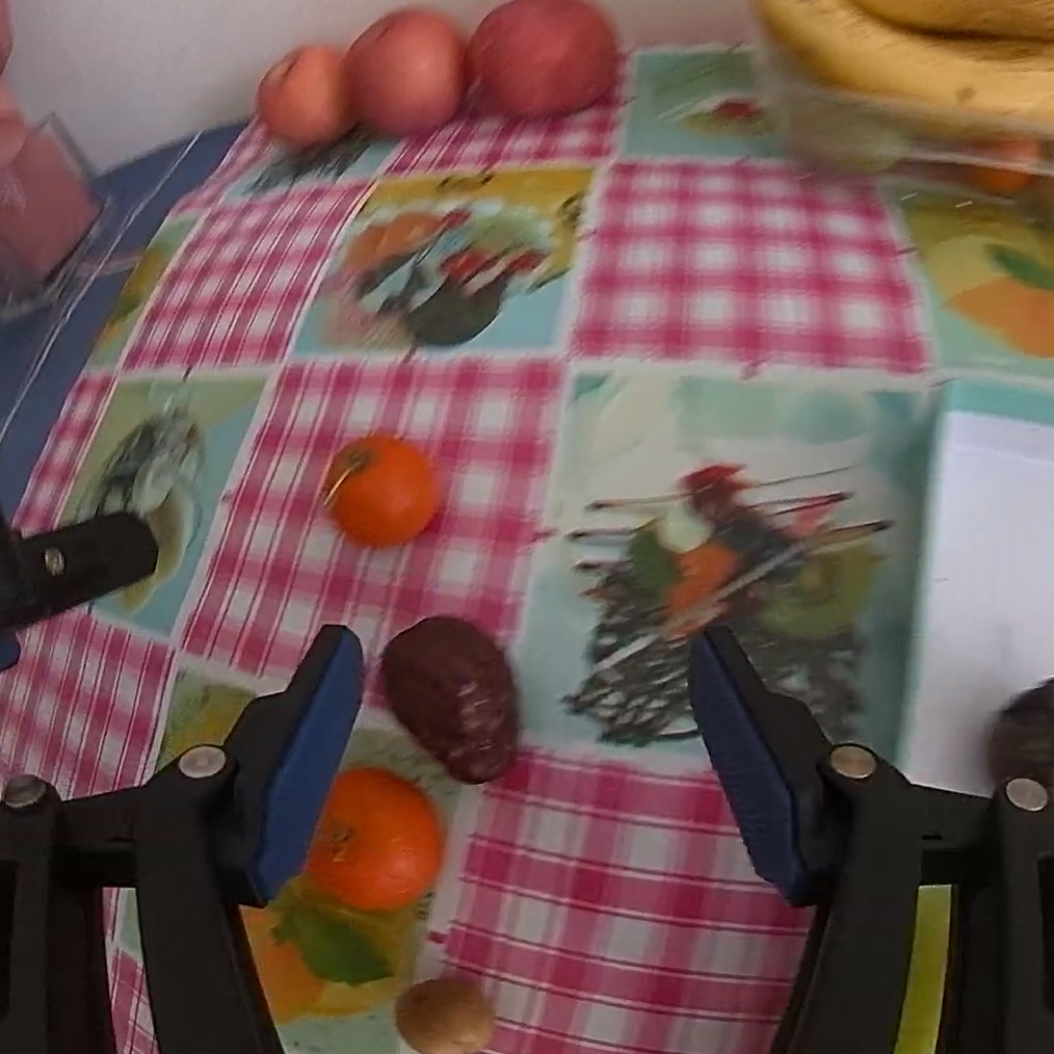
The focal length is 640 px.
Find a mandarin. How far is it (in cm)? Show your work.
Position in the image: (385, 489)
Edge pixels: (324, 508), (437, 474)
Span in the image = sqrt((437 - 324)**2 + (508 - 474)**2) = 118 px
True span ~ 3.4 cm
Depth = focal length * true span / span in the image = 640 * 3.4 / 118 = 18.4 cm
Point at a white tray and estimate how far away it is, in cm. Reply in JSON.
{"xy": [1043, 486], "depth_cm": 14.2}
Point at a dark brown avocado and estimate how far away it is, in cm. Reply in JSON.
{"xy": [452, 711], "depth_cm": 14.2}
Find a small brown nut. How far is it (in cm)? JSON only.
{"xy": [444, 1016], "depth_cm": 11.1}
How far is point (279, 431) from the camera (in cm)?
23.1
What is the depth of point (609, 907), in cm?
13.1
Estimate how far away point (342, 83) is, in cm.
30.9
